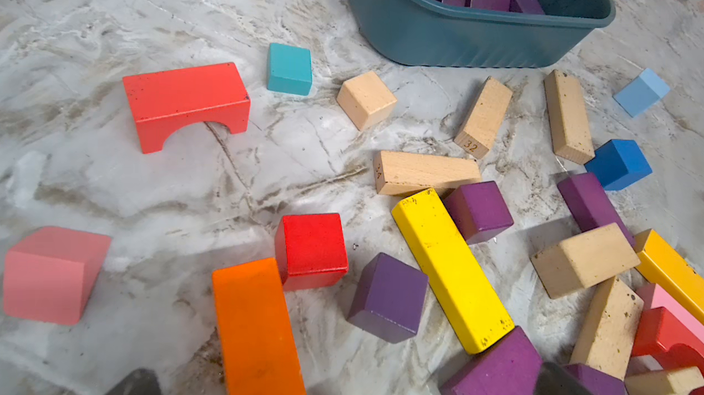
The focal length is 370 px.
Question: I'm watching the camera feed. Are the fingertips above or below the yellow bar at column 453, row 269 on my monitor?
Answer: In the image, the fingertips are below the yellow bar at column 453, row 269.

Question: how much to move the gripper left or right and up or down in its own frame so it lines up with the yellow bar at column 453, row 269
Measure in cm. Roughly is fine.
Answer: Go 6 centimeters right and 6 centimeters down.

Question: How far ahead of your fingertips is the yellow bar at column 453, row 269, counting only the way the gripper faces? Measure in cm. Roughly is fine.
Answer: It's 11 centimeters.

